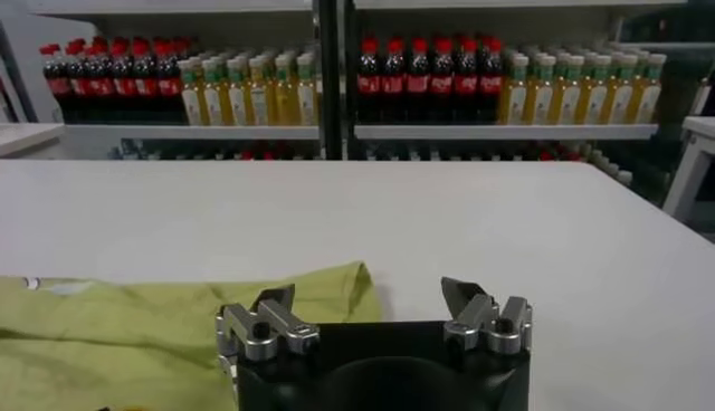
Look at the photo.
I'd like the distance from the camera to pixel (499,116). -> Approximately 1114 mm
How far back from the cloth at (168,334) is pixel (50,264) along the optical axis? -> Approximately 92 mm
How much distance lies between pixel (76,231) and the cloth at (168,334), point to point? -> Approximately 256 mm
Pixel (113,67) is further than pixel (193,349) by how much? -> Approximately 821 mm
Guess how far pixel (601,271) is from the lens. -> Approximately 373 mm
